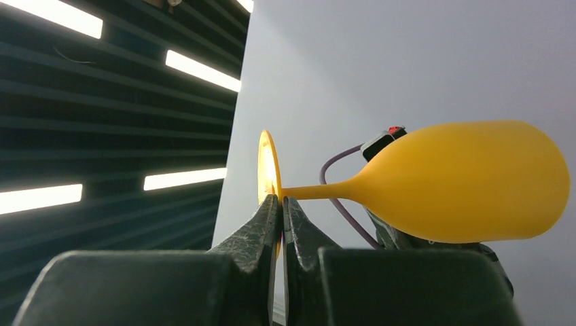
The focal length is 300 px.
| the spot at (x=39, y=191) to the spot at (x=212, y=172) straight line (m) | 1.47 |
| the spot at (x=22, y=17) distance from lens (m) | 1.23 |
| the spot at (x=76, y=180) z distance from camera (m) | 1.63 |
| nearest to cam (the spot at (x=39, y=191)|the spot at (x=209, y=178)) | spot at (x=39, y=191) |
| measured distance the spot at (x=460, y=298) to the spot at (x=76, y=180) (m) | 2.00 |
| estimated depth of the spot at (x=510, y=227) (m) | 0.14 |
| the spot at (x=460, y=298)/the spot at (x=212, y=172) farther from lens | spot at (x=212, y=172) |
